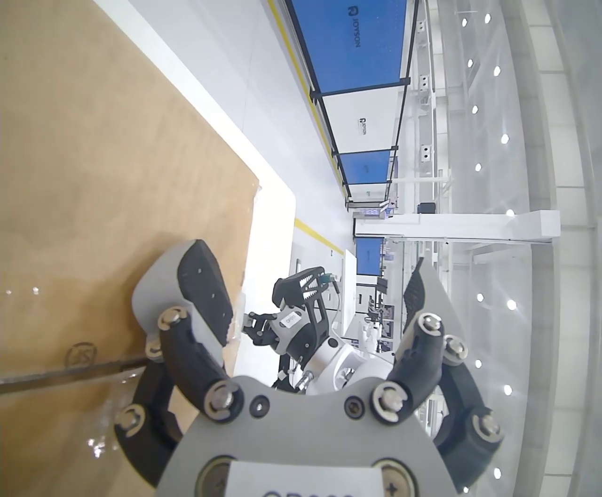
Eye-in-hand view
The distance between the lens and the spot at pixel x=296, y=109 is 2.26 m.
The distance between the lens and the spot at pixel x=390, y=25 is 1.82 m.
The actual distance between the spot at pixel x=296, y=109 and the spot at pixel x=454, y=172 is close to 5.16 m.
